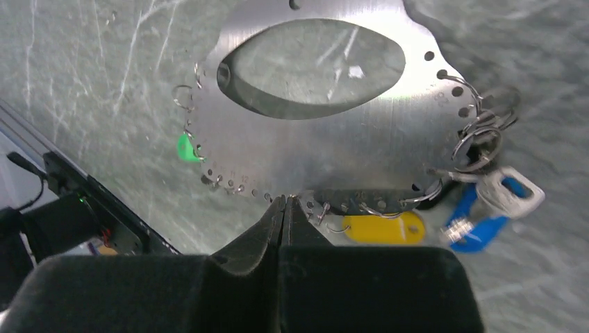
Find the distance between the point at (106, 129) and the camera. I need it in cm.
around 30.8 cm
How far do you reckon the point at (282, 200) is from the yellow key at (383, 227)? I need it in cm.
around 7.0 cm
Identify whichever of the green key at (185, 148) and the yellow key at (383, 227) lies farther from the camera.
the green key
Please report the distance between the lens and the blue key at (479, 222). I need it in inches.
around 6.0 in
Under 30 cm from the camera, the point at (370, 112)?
yes
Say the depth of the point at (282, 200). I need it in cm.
around 13.5 cm
